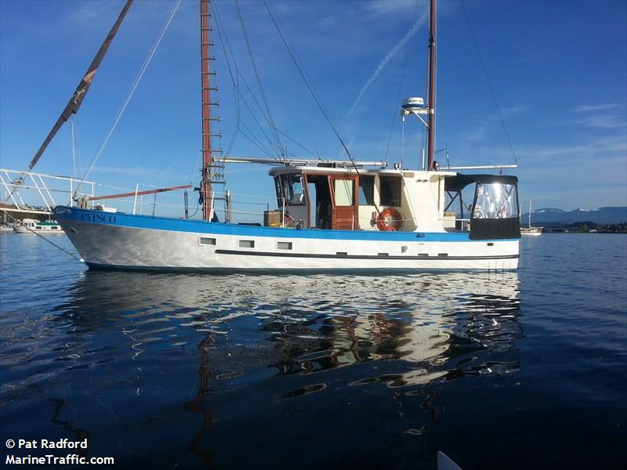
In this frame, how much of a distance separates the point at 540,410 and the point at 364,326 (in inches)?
156

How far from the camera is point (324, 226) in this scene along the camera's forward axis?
59.7 ft

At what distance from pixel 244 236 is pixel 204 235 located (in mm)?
1554

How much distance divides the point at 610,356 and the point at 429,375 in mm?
3397

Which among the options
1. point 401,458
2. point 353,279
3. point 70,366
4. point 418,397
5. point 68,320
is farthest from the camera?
point 353,279

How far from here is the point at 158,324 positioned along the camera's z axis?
26.8 ft

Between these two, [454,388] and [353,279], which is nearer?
[454,388]

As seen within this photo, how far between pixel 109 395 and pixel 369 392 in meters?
3.10

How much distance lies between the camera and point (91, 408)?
4414 mm

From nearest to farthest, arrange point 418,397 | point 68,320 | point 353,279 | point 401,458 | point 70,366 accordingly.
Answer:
point 401,458 → point 418,397 → point 70,366 → point 68,320 → point 353,279

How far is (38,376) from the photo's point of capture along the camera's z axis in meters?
5.32

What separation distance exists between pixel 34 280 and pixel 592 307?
59.9 ft

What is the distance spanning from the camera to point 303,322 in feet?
27.9

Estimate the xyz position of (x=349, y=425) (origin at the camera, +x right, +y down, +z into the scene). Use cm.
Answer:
(37, 195, 410)

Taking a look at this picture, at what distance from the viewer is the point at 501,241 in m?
18.8

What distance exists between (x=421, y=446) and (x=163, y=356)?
13.5ft

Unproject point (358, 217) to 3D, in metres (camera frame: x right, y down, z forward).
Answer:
(2.01, -0.79, 17.91)

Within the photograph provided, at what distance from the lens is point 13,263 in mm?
21594

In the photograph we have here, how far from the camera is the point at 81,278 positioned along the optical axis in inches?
585

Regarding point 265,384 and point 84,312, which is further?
point 84,312

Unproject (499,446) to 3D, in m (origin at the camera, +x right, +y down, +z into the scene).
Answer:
(1.76, 2.00, 3.78)

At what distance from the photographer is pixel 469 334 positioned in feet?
25.3

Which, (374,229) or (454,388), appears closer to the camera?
(454,388)
